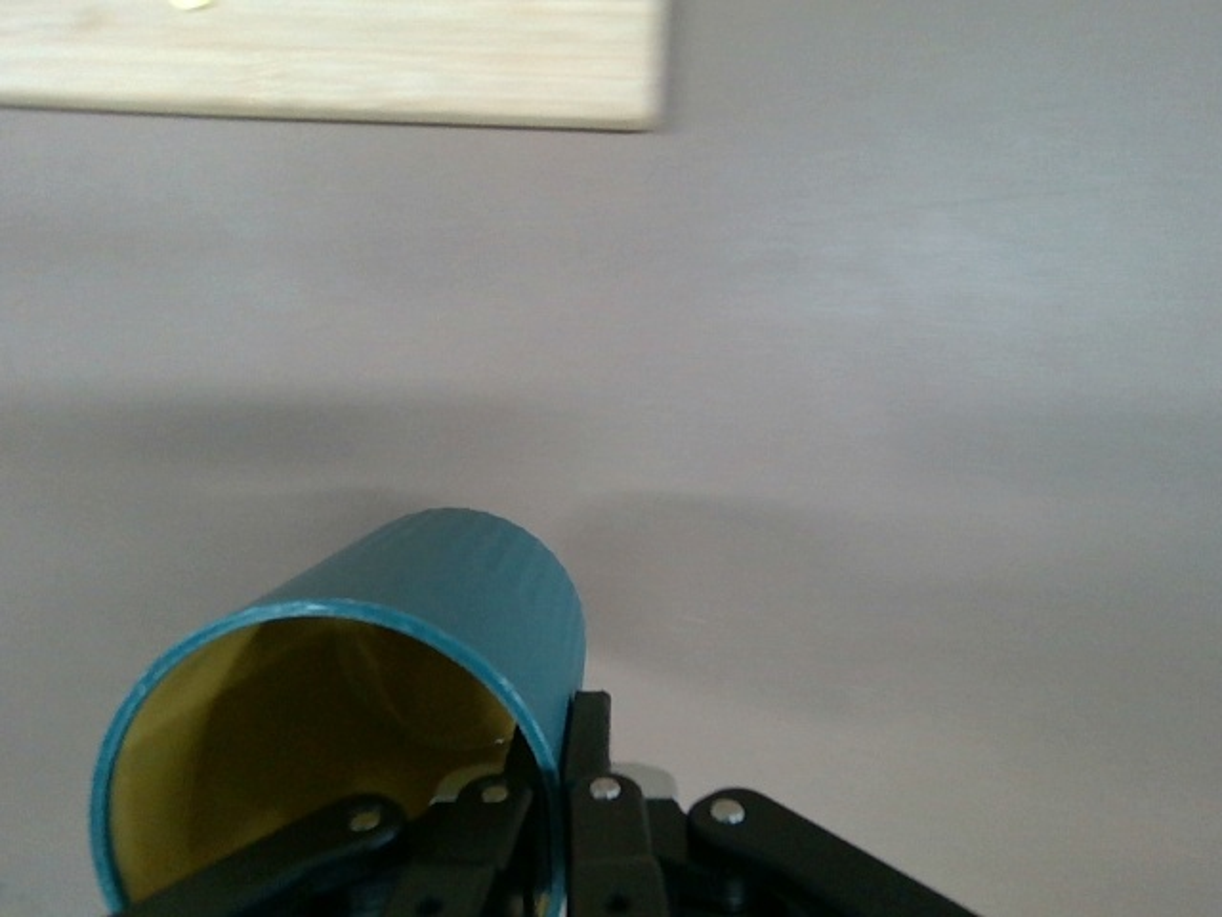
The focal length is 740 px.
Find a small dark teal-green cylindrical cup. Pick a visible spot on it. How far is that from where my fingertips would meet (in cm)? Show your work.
Where the fingertips would meet: at (567, 730), depth ≈ 16.4 cm
Small dark teal-green cylindrical cup: at (388, 673), depth ≈ 21.7 cm
Ahead = object depth - fingertip depth = 21.7 - 16.4 = 5.3 cm
Right of the fingertips ≈ -5.6 cm
Down from the fingertips ≈ 0.3 cm
Distance = sqrt(ahead^2 + right^2 + down^2) = sqrt(5.3^2 + (-5.6)^2 + 0.3^2) = 7.7 cm
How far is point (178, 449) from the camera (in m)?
0.30
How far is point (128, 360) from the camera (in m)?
0.30
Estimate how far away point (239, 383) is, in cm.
30.0
